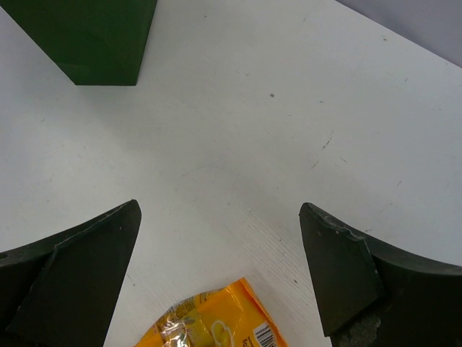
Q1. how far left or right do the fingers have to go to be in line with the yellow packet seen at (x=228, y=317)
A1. 0.4 cm right.

